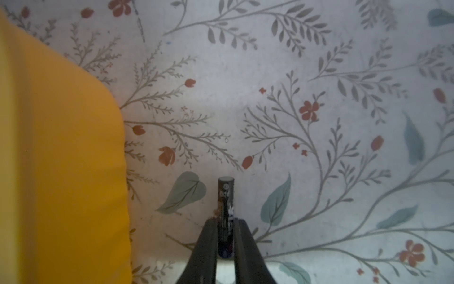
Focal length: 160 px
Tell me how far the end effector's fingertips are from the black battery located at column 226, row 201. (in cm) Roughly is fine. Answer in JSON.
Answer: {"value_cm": 2}
